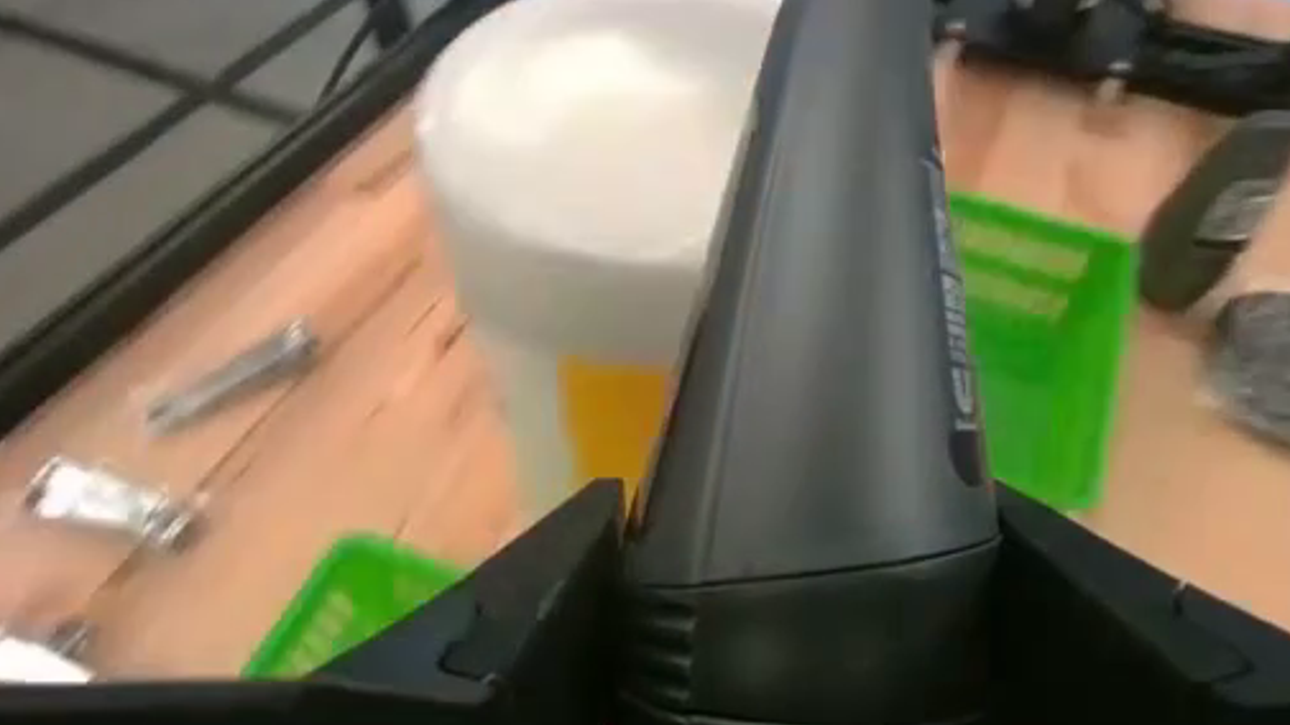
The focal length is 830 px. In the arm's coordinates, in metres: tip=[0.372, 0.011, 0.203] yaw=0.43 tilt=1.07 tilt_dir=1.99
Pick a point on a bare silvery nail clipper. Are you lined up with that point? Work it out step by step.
Bare silvery nail clipper: pixel (83, 496)
Where the gripper would land if it went straight down: (802, 516)
Error right in the image ≈ -0.275 m
Error up in the image ≈ 0.129 m
Image right, in the arm's axes = (cos(yaw), sin(yaw)) = (cos(0.43), sin(0.43)) = (0.909, 0.417)
Image up, in the arm's axes = (-sin(yaw), cos(yaw)) = (-0.417, 0.909)
Move = error right * image right + error up * image up = -0.275 * (0.909, 0.417) + 0.129 * (-0.417, 0.909) = (-0.304, 0.003) m
Goal = tip + move = (0.372, 0.011) + (-0.304, 0.003) = (0.068, 0.014) m
Distance to move = sqrt((-0.304)^2 + 0.003^2) = 0.304 m
Lined up (within 0.02 m)? 0.304 >= 0.02, so no
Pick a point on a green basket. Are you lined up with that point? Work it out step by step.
Green basket: pixel (371, 580)
Where the gripper would land if it went straight down: (802, 516)
Error right in the image ≈ -0.127 m
Error up in the image ≈ 0.073 m, after correcting for the viewing angle (in raw pixels, the point is below the landing spot)
Image right, in the arm's axes = (cos(yaw), sin(yaw)) = (cos(0.43), sin(0.43)) = (0.909, 0.417)
Image up, in the arm's axes = (-sin(yaw), cos(yaw)) = (-0.417, 0.909)
Move = error right * image right + error up * image up = -0.127 * (0.909, 0.417) + 0.073 * (-0.417, 0.909) = (-0.146, 0.013) m
Goal = tip + move = (0.372, 0.011) + (-0.146, 0.013) = (0.226, 0.024) m
Distance to move = sqrt((-0.146)^2 + 0.013^2) = 0.147 m
Lined up (within 0.02 m)? 0.147 >= 0.02, so no
